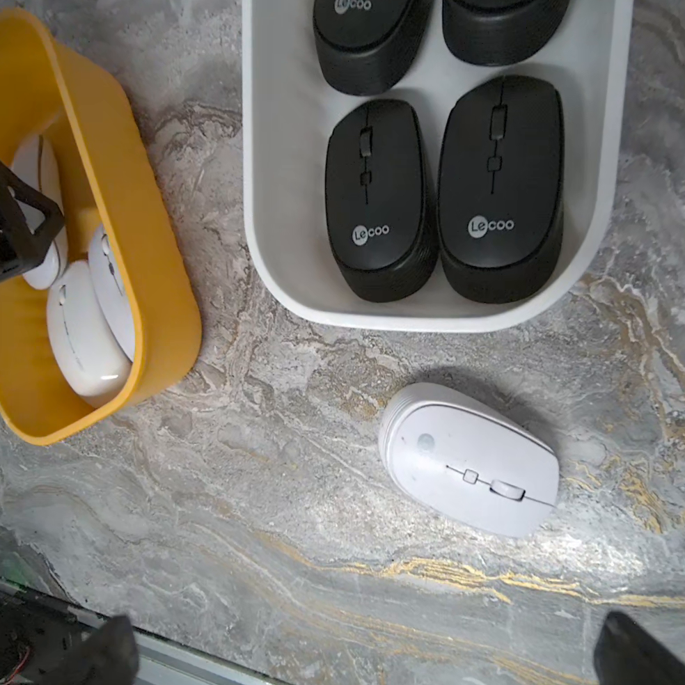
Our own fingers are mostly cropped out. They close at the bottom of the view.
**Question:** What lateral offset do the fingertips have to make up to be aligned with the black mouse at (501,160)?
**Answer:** Right by 5.8 cm.

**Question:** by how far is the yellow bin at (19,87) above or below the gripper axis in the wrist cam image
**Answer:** Up by 11.1 cm.

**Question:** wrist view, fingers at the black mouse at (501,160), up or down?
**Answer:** Up.

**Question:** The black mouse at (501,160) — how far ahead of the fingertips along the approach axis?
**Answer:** 17.3 cm.

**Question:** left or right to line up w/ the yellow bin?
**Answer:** Left.

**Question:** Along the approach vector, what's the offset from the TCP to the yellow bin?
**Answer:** 32.8 cm.

